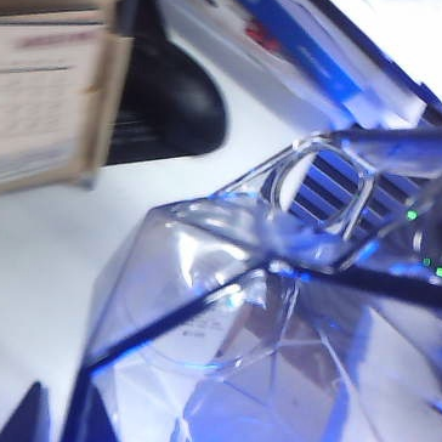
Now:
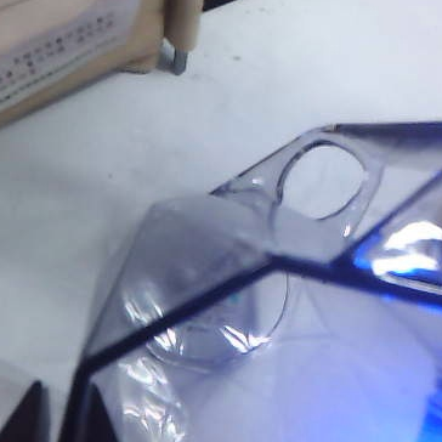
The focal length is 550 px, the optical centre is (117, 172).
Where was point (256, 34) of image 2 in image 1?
[133, 181]
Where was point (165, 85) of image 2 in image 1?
[82, 195]
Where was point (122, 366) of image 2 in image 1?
[32, 326]
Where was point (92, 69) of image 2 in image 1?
[48, 176]
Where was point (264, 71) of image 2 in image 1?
[133, 199]
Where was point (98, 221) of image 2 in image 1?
[35, 251]
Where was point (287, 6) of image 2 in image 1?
[150, 172]
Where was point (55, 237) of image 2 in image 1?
[11, 254]
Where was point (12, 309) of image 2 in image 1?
out of view
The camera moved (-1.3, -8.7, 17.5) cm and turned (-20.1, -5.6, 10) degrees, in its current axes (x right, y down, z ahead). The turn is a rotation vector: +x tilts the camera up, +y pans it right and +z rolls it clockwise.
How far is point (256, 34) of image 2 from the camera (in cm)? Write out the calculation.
Match in image 1: (133, 181)
Lens distortion: small
Corrected for the turn = (133, 181) rotated by (20.1, 5.6, -10) degrees = (174, -27)
Disparity in x = 174 - 256 = -82 px
Pixels from centre = 174 - 117 = 57 px
Depth = (focal length * move right - pixels from centre * move ahead) / disparity = (550 * (-1.3) - 57 * 17.5) / (-82) = (-715 - 997.5) / (-82) = -1712.5 / (-82) = 20.9 cm
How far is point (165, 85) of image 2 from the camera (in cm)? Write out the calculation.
Match in image 1: (82, 195)
Lens distortion: small
Corrected for the turn = (82, 195) rotated by (20.1, 5.6, -10) degrees = (123, -1)
Disparity in y = -1 - 85 = -86 px
Pixels from centre = -1 - 172 = -173 px
Depth = (focal length * move down - pixels from centre * move ahead) / disparity = (550 * (-8.7) - (-173) * 17.5) / (-86) = (-4785 - (-3027.5)) / (-86) = -1757.5 / (-86) = 20.4 cm
